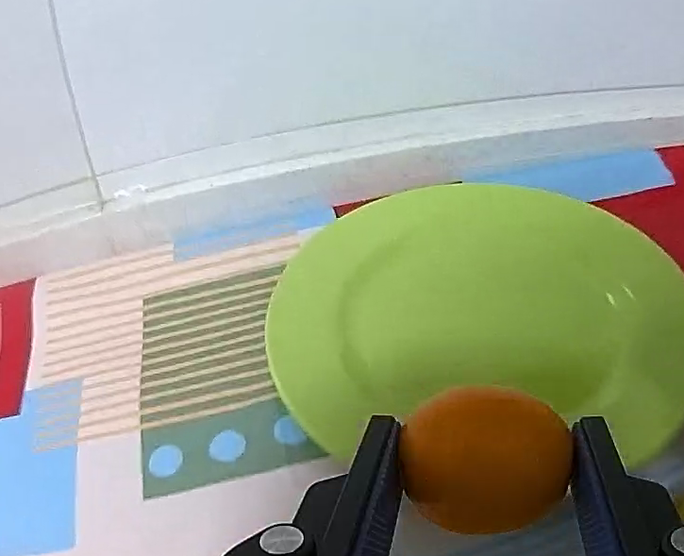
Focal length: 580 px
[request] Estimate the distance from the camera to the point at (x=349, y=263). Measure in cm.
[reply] 31.8 centimeters.
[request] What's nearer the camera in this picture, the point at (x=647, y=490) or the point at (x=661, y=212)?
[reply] The point at (x=647, y=490).
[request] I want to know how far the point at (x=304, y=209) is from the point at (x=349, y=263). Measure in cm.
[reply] 6.5 centimeters.
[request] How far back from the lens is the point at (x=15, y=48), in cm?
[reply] 28.0 centimeters.
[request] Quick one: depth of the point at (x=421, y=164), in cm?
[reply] 36.8 centimeters.
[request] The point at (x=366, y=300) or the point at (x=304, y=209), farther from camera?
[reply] The point at (x=304, y=209).
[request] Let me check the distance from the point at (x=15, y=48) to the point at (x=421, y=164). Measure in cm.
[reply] 26.8 centimeters.
